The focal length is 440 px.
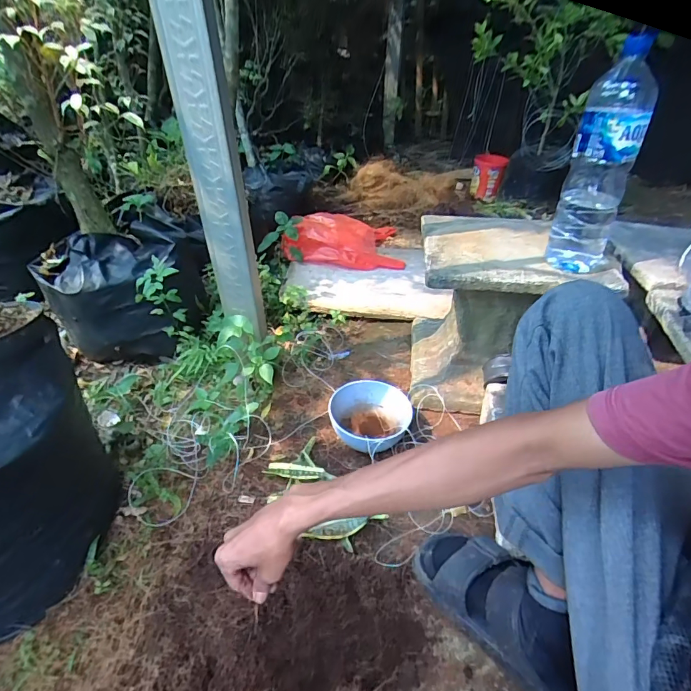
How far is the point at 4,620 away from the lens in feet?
1.76

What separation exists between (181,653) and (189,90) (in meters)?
0.72

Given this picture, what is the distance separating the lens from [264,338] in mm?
834

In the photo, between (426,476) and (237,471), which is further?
(237,471)

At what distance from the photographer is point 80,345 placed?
1.00 m

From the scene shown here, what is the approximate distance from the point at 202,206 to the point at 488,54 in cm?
111.1

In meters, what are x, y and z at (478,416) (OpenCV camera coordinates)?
(0.257, 0.138, 0.850)

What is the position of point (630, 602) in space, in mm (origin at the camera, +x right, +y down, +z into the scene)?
(220, 199, 340)

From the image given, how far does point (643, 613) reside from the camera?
337 millimetres

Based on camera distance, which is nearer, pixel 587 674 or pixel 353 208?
pixel 587 674

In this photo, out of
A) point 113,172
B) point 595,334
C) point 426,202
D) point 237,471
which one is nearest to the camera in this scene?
point 595,334

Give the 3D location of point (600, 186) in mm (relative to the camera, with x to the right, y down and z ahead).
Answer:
(372, -232, 638)

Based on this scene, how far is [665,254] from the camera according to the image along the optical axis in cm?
78.7

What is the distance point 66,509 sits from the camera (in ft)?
1.91

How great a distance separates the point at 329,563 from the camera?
60.1 cm

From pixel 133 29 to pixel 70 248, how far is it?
46.90 inches

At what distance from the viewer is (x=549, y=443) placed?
0.35m

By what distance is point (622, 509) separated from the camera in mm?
362

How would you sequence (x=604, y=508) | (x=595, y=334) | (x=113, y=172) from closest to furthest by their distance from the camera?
(x=604, y=508) < (x=595, y=334) < (x=113, y=172)

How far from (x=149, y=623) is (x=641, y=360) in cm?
63.1

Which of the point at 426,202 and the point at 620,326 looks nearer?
the point at 620,326

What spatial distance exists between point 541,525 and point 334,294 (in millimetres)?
818

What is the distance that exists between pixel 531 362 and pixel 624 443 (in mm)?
158
